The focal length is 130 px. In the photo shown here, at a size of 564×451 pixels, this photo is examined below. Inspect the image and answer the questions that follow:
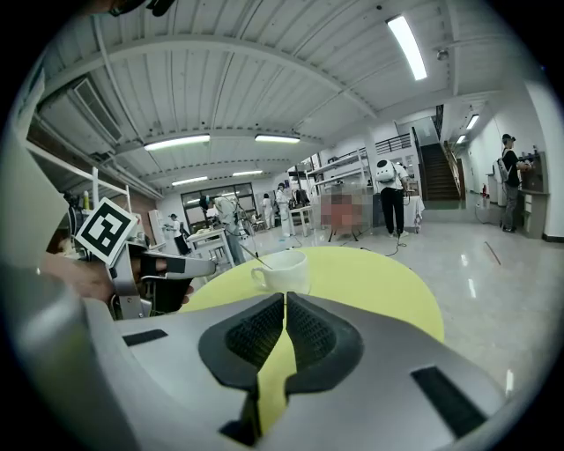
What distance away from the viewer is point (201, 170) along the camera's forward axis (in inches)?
157.89

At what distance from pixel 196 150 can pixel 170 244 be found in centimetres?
352.9

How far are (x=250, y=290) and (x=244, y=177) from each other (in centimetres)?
575.2

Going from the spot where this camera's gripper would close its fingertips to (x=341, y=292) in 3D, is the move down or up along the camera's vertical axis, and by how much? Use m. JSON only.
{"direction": "down", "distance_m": 0.096}

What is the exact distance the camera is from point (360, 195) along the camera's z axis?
3272mm

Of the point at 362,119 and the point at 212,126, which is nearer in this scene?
the point at 212,126

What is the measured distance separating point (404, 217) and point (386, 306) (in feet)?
9.621

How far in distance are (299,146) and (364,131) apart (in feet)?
7.477

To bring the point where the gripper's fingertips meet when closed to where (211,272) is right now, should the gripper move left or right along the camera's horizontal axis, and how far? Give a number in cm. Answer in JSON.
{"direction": "left", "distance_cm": 11.1}

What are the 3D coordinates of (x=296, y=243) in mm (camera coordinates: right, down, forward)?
(274, 418, 3330)

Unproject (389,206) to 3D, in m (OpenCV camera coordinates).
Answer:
(1.920, -0.381, 2.108)

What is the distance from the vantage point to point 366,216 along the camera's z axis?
3.279m

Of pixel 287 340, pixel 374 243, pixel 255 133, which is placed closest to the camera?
pixel 287 340

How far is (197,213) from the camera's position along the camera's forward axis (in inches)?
192.96

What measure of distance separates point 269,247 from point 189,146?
11.338 ft

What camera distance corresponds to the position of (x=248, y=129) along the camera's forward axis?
284.2cm

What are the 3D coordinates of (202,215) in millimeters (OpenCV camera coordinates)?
(-3433, -479, 4970)

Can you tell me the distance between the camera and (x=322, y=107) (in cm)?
230.3

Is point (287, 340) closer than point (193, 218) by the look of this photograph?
Yes

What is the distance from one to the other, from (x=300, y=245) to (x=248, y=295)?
2845 millimetres

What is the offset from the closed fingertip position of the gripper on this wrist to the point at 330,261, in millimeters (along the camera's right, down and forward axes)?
(161, 64, 329)

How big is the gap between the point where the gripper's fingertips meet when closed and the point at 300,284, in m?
0.147

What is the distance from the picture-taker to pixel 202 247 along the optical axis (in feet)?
7.248

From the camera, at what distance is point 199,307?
0.291 meters

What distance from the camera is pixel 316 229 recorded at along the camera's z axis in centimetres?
437.4

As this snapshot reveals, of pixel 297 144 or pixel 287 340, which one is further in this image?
pixel 297 144

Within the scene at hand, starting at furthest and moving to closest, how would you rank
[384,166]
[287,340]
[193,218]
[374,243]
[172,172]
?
[193,218], [172,172], [374,243], [384,166], [287,340]
